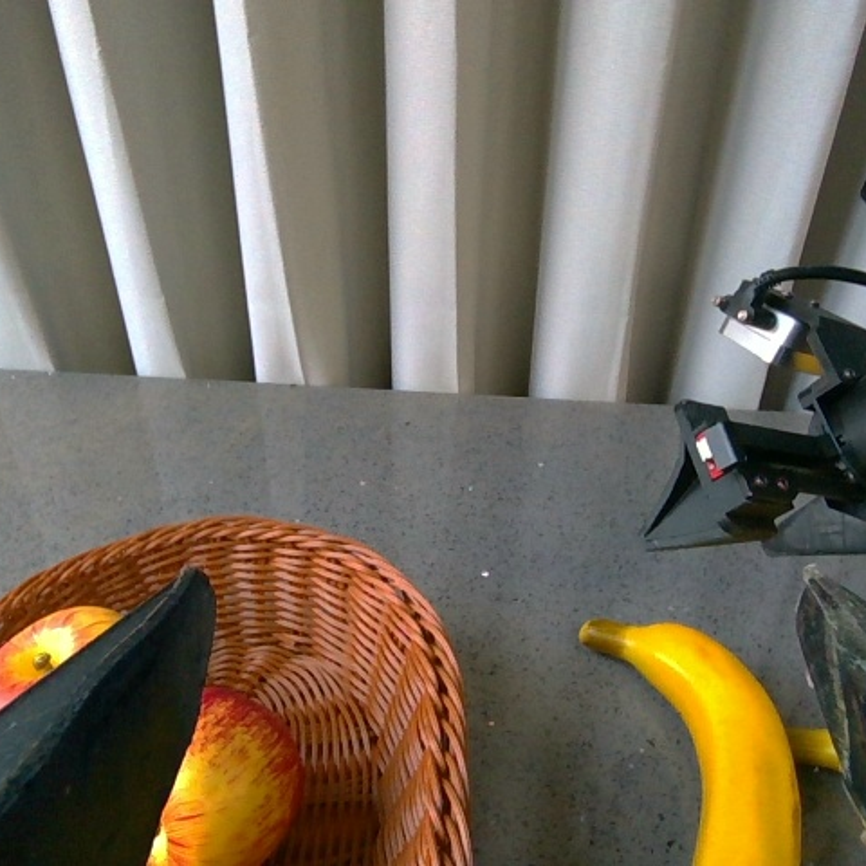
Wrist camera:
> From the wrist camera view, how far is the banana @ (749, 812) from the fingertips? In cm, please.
26.6
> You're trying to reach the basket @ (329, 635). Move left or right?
left
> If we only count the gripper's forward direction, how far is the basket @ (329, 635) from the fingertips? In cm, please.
20.4
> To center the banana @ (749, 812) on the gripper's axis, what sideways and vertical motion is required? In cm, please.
right 12.2 / down 21.2
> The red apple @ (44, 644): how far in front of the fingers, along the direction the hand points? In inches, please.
5.9
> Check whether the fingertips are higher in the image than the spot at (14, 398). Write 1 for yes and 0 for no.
0
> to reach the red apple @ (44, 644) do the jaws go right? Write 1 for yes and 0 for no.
0
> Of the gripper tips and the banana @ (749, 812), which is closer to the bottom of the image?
the banana @ (749, 812)
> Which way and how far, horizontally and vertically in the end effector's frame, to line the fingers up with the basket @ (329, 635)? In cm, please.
left 6.5 / down 21.2
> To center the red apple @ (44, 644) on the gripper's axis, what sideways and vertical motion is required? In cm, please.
left 17.9 / down 16.3
